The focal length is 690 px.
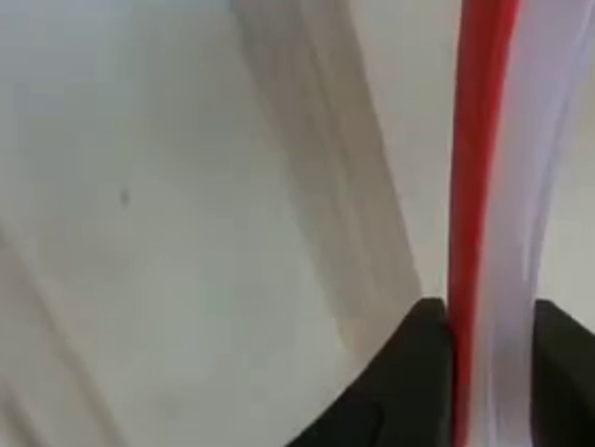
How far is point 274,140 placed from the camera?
0.403 feet

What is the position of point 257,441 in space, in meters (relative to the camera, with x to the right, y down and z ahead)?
(-0.008, 0.047, 0.153)

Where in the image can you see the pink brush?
[498, 162]

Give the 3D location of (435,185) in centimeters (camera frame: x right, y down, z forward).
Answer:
(2.5, -0.7, 12.2)

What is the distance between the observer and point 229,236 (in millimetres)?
132

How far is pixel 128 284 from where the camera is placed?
13.9 cm

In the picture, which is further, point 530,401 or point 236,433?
point 236,433

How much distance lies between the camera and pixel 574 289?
0.422 feet

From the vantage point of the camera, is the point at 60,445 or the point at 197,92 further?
the point at 60,445

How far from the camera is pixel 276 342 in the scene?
0.141m

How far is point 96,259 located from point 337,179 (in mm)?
48

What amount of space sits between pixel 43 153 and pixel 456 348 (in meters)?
0.079

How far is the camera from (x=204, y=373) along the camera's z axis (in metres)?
0.146

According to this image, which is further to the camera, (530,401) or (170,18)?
(170,18)

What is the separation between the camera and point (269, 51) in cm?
11.6

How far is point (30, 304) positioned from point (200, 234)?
0.120ft

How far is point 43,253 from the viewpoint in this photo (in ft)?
0.451

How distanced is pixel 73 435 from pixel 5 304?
0.108 feet
